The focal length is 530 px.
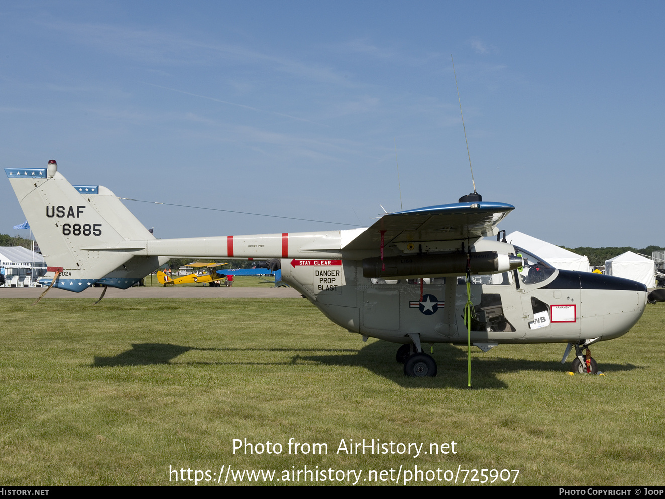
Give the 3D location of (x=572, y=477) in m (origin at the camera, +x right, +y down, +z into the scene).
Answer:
(2.26, 2.14, 4.95)

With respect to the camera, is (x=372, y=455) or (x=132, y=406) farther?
(x=132, y=406)

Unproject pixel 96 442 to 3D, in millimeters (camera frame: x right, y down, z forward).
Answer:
(-2581, 2113, 5874)

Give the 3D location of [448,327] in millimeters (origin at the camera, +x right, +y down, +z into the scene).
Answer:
(2106, 1425, 9604)

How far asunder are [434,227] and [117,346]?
8.71 m

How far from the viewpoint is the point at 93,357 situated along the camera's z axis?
37.4 feet

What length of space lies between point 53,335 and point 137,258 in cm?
687

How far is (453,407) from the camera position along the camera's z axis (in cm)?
729

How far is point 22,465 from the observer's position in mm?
5231

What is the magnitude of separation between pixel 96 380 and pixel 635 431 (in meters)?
8.04

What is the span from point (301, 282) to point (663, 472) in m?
6.49

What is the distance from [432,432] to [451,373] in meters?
3.76

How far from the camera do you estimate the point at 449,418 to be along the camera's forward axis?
6.72m

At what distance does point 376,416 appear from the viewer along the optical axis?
6860mm

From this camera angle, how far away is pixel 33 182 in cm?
958

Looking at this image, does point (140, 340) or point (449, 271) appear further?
point (140, 340)

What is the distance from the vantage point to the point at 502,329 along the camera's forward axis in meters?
9.53

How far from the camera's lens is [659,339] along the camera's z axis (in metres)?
14.5

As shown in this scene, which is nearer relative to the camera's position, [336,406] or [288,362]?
[336,406]

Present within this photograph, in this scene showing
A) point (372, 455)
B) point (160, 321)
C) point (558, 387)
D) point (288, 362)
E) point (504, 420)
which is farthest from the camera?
point (160, 321)

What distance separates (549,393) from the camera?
8.12 metres

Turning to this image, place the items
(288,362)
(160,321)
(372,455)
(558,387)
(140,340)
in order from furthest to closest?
(160,321), (140,340), (288,362), (558,387), (372,455)

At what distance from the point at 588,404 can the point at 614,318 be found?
2643 mm
